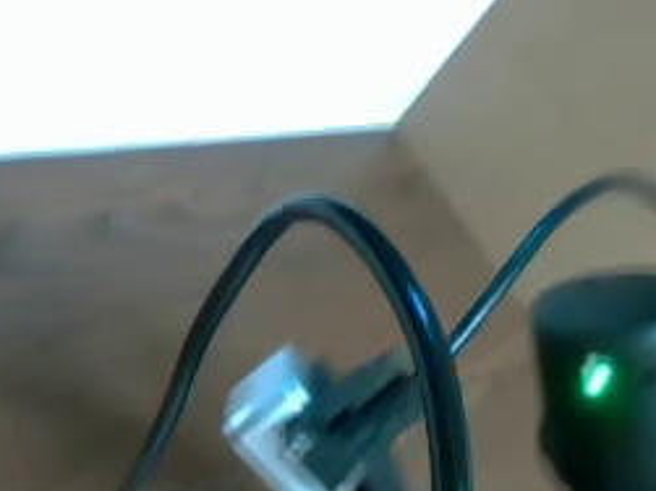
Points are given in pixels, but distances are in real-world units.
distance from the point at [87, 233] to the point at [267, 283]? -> Best guess: 15.9 cm.
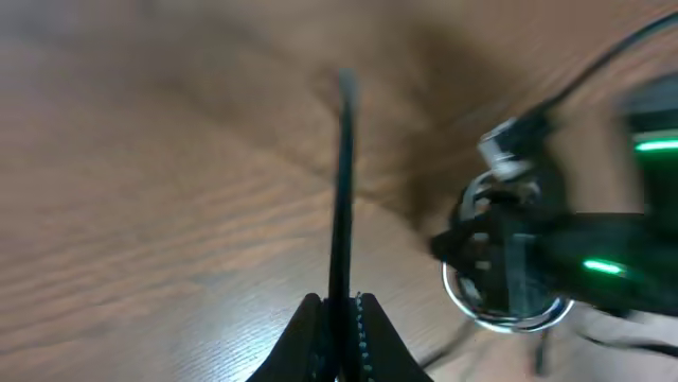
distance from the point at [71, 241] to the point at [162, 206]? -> Best guess: 6.8 cm.
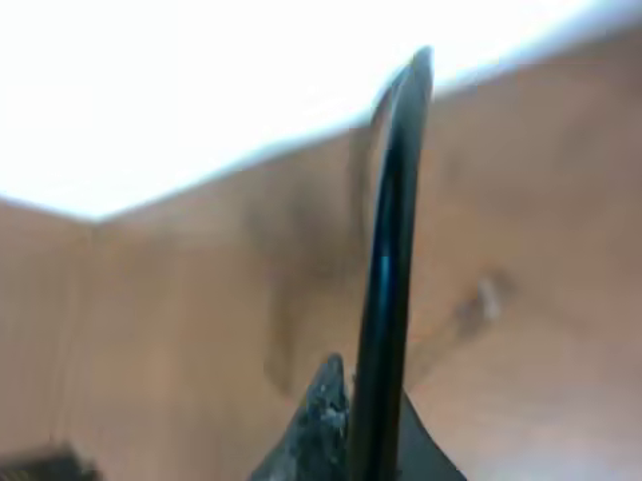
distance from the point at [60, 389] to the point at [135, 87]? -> Best guess: 64.3 cm.
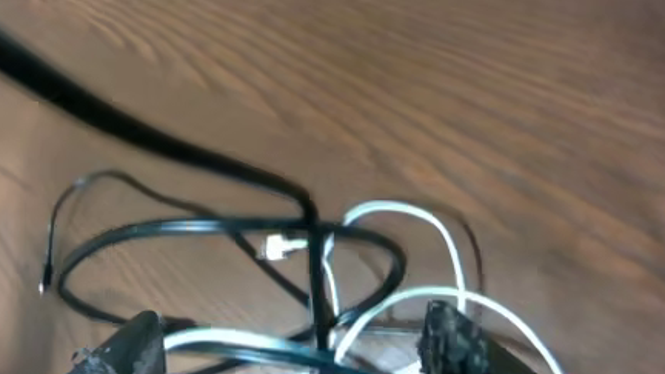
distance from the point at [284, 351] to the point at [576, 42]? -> Best guess: 25.9 cm.
